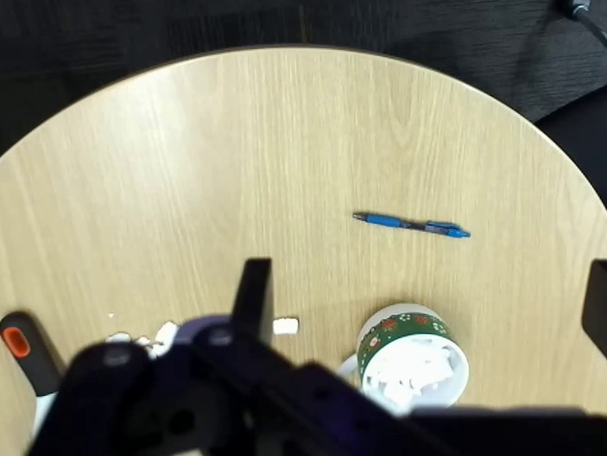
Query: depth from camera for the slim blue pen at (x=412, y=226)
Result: 0.663m
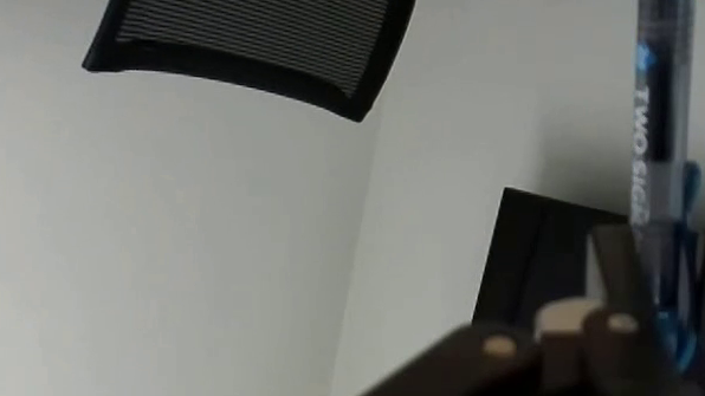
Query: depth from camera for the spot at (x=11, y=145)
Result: 1.509m
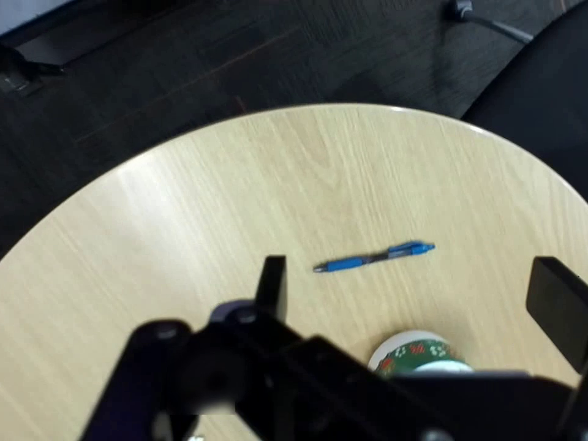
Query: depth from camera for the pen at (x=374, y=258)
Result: 0.494m
